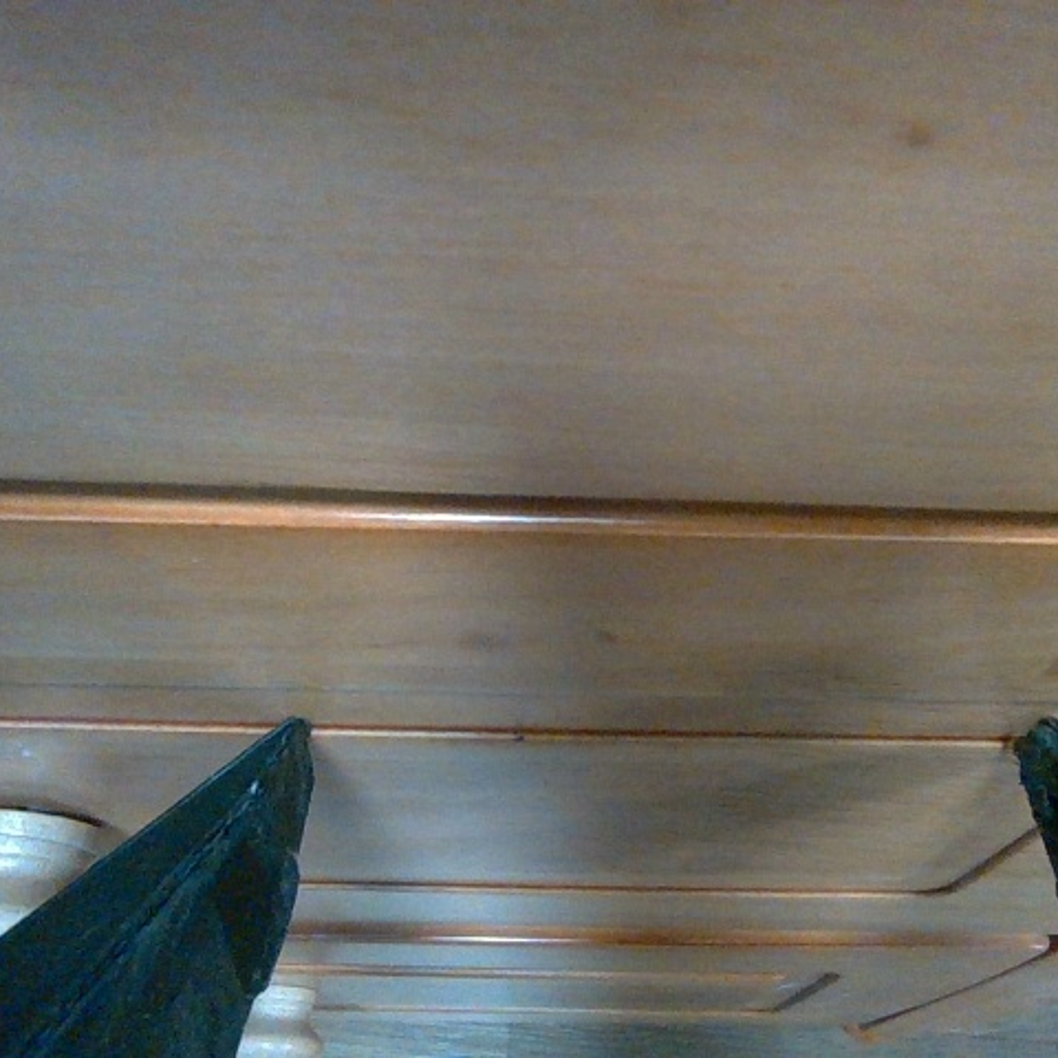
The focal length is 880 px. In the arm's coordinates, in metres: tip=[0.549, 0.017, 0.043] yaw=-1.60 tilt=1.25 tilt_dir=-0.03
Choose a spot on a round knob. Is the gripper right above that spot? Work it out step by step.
Round knob: at (16, 858)
Going straight down, the gripper lands at: (647, 736)
Error right in the image ~ -0.083 m
Error up in the image ~ -0.005 m
Image right, in the arm's axes = (cos(yaw), sin(yaw)) = (cos(-1.60), sin(-1.60)) = (-0.029, -1.000)
Image up, in the arm's axes = (-sin(yaw), cos(yaw)) = (1.000, -0.029)
Move = error right * image right + error up * image up = -0.083 * (-0.029, -1.000) + (-0.005) * (1.000, -0.029) = (-0.003, 0.083) m
Goal = tip + move = (0.549, 0.017) + (-0.003, 0.083) = (0.546, 0.100) m
Distance to move = sqrt((-0.003)**2 + 0.083**2) = 0.083 m
Lined up (within 0.02 m)? 0.083 >= 0.02, so no
